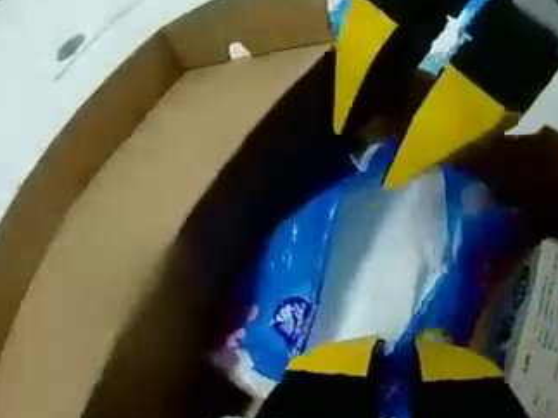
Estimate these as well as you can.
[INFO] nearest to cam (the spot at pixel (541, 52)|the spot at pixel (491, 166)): The spot at pixel (541, 52)
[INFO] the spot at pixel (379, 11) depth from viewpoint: 0.092 m
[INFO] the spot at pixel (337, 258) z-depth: 0.130 m
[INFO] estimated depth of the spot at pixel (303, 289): 0.130 m
